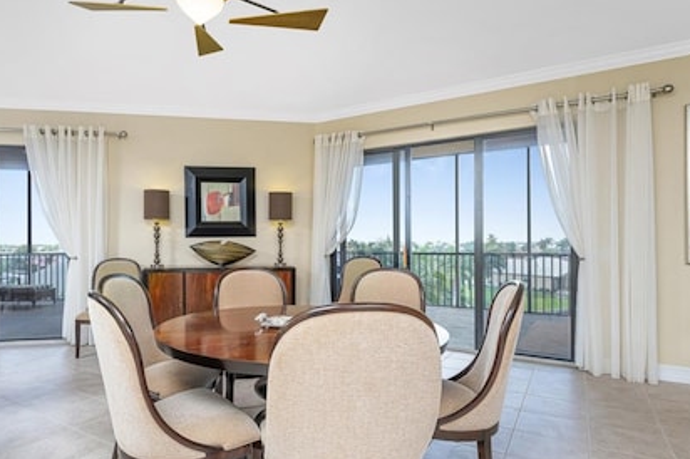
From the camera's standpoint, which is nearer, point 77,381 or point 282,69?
point 77,381

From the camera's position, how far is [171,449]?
1406 millimetres

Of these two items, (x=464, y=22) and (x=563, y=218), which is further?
(x=563, y=218)

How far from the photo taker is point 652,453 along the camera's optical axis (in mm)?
2532

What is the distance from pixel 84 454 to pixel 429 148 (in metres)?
4.01

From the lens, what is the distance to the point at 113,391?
4.62 feet

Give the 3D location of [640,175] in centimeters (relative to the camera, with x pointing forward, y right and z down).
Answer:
(387, 223, -41)

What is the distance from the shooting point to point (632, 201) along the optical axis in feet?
12.7

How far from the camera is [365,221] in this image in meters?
5.19

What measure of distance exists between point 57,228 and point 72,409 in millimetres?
2299

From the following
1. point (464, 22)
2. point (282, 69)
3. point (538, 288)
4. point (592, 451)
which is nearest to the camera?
point (592, 451)

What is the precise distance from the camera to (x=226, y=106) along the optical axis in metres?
4.85

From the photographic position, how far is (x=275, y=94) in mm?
4565

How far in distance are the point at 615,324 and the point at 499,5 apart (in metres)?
2.58

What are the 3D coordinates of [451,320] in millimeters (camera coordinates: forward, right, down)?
(5456, 1186, 1065)

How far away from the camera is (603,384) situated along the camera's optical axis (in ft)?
12.2

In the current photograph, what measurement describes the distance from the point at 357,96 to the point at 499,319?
10.9 feet

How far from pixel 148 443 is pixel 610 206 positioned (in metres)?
3.85

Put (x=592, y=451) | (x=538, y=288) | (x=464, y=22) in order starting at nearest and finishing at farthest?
(x=592, y=451) < (x=464, y=22) < (x=538, y=288)

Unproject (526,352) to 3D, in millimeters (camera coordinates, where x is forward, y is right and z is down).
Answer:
(4491, 1657, 1159)

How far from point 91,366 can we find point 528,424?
342 centimetres

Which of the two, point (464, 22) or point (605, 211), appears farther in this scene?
point (605, 211)

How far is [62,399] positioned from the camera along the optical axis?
291 centimetres
